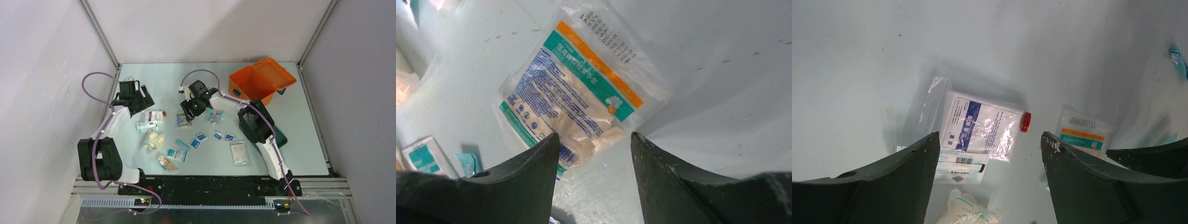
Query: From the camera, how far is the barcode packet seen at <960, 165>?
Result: It's roughly 9.5 inches from the lens.
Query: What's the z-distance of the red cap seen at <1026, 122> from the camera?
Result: I'd estimate 9.8 inches.
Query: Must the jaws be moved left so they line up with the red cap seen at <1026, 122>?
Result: No
